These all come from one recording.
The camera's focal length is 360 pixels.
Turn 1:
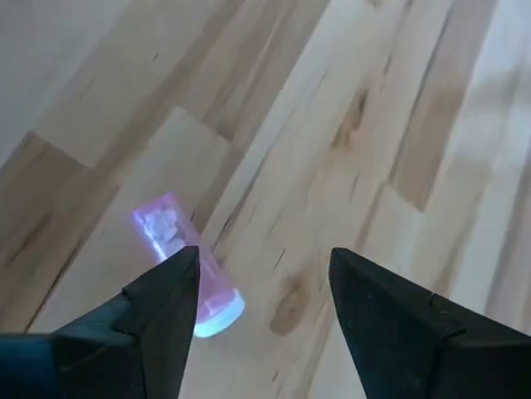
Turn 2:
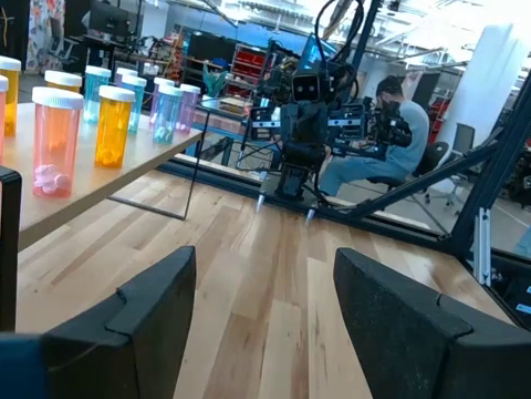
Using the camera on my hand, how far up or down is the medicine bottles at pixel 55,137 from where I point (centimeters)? up: 2.0 cm
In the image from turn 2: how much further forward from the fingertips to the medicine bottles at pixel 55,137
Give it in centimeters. roughly 10.8 cm
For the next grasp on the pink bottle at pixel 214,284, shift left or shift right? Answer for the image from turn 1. left
